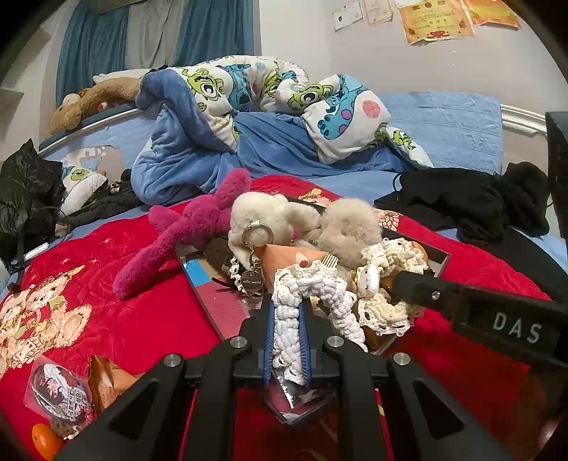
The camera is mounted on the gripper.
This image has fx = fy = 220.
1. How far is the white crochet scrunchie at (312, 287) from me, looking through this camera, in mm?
About 115mm
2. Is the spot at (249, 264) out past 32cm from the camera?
No
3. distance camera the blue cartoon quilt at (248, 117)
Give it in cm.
About 75.0cm
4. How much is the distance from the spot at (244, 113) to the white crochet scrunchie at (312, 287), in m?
About 0.872m
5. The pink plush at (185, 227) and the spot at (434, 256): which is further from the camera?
The pink plush at (185, 227)
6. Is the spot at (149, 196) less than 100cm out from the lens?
Yes
